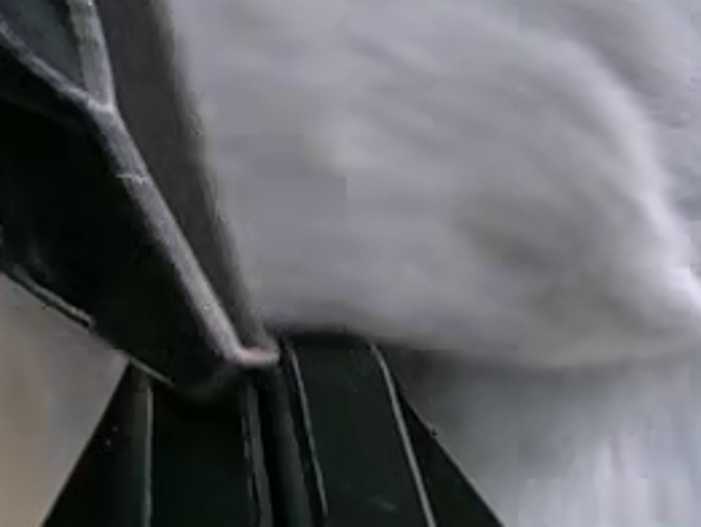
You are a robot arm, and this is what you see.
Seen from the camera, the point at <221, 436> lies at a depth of 3 inches.
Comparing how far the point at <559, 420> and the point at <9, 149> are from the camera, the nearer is the point at <9, 149>.
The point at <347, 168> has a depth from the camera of 3 inches.
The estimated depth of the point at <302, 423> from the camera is 3 inches.
